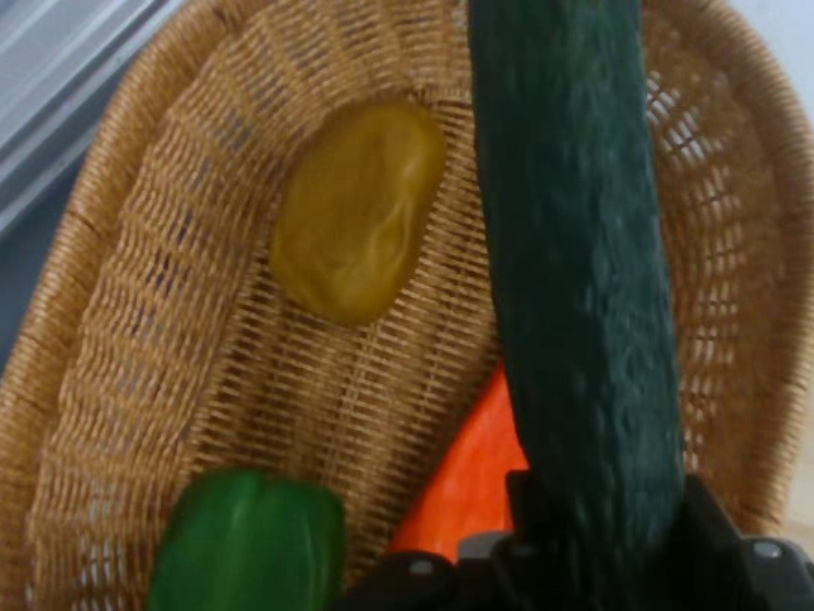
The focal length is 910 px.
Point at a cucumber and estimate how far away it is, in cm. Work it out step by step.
Location: (566, 179)
Endpoints: (500, 338), (672, 320)
Apparent size = √((672 − 500)² + (338 − 320)²) = 173 px
Physical size ≈ 2.9 cm
Distance from the camera = focal length × physical size / apparent size = 910 × 2.9 / 173 = 15.3 cm
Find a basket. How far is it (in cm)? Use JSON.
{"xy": [165, 364], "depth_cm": 35.9}
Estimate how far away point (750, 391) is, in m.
0.323
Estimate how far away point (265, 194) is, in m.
0.381
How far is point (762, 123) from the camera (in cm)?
33.7
